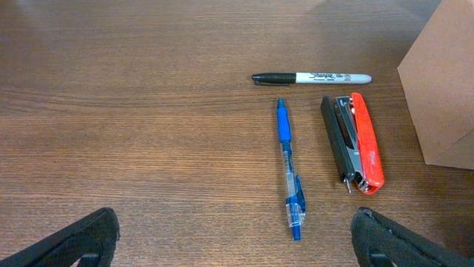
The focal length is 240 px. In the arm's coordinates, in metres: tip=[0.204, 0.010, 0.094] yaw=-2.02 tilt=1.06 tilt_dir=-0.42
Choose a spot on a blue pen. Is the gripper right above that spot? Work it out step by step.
Blue pen: pixel (295, 197)
Spot straight below the gripper: (242, 258)
Gap right in the image ≈ 0.044 m
Gap up in the image ≈ 0.045 m
Image right, in the arm's axes = (cos(yaw), sin(yaw)) = (cos(-2.02), sin(-2.02)) = (-0.434, -0.901)
Image up, in the arm's axes = (-sin(yaw), cos(yaw)) = (0.901, -0.434)
Move = gap right × image right + gap up × image up = 0.044 × (-0.434, -0.901) + 0.045 × (0.901, -0.434) = (0.021, -0.059) m
Target = tip + move = (0.204, 0.010) + (0.021, -0.059) = (0.225, -0.049) m
Length of the move = √(0.021² + (-0.059)²) = 0.063 m
Lined up (within 0.02 m)? 0.063 ≥ 0.02, so no
